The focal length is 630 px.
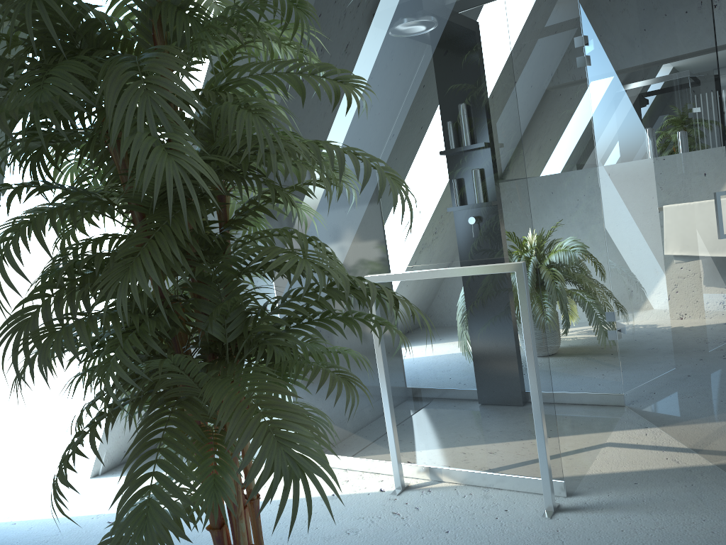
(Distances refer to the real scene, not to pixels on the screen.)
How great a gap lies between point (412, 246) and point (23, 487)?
7.39 feet

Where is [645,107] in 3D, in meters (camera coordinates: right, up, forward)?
(1.09, 0.64, 2.43)

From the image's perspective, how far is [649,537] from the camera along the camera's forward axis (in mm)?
1906

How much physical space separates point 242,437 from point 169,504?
22 centimetres

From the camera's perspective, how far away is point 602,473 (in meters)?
2.38

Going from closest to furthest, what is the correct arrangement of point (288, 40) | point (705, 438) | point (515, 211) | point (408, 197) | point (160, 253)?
point (160, 253) → point (408, 197) → point (288, 40) → point (515, 211) → point (705, 438)

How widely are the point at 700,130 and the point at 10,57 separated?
2.01 m

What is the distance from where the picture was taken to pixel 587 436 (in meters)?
2.76

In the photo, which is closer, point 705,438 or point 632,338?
point 705,438

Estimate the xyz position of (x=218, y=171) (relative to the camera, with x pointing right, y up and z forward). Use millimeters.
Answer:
(-299, 208, 1295)

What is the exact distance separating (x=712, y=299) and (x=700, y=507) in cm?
69

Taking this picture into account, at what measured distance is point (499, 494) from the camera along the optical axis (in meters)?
2.33

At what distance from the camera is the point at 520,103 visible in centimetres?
313

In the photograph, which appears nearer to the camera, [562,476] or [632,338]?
[562,476]

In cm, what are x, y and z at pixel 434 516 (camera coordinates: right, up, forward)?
(25, -87, 223)

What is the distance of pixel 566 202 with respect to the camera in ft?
10.1

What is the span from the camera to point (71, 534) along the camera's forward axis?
2519mm

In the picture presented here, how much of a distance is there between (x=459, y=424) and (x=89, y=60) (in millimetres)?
1837

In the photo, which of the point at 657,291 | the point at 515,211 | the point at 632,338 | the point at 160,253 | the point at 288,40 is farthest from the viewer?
the point at 632,338

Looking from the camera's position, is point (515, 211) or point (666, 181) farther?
point (666, 181)

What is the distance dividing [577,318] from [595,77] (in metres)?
1.15

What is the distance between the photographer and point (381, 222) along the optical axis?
2.49 meters

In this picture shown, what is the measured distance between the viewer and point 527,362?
6.90ft
